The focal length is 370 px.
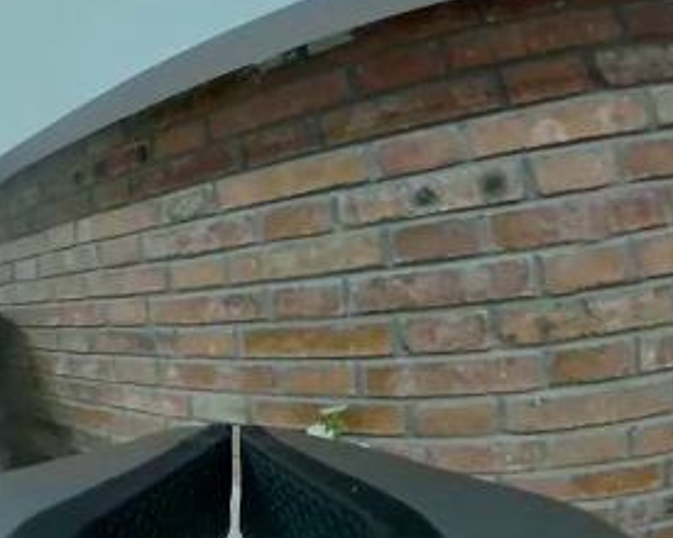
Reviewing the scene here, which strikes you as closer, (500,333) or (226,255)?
(500,333)

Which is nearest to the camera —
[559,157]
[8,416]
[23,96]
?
[559,157]

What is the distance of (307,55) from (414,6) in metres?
0.168

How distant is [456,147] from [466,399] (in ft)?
1.058

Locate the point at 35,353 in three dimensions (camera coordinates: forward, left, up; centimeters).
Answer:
(71.9, 73.1, -22.8)

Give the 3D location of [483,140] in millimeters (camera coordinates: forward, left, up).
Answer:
(449, -188, 156)

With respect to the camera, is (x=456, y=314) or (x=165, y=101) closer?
(x=456, y=314)

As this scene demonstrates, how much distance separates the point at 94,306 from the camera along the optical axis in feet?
2.110

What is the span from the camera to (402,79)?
462 millimetres

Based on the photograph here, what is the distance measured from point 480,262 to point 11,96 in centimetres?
84.1

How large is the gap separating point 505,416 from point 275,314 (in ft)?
1.132

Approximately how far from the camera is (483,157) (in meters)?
0.451

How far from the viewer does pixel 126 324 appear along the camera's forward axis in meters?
0.623

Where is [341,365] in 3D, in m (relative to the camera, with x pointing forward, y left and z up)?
(0.523, -0.009, -0.136)

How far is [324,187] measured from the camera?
50.5 cm

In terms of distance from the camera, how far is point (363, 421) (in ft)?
1.712

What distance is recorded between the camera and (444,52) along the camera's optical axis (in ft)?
1.460

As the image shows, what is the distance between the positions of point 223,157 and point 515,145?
1.343ft

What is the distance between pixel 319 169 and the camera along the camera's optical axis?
50.5 cm

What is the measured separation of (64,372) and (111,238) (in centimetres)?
36.6

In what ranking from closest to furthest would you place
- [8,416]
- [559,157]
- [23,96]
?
1. [559,157]
2. [23,96]
3. [8,416]

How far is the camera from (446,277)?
1.568 feet

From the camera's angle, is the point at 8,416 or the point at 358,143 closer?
the point at 358,143
